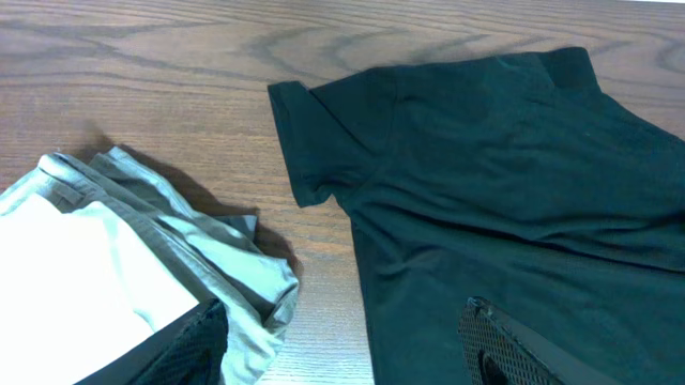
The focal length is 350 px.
Would pulling the dark fabric located at (505,183) to the right bring it closer to the centre of the photo?
no
Laying a cloth over one half of the frame, left or right, which half leaves the part of the dark fabric located at (505,183) uncovered?
left
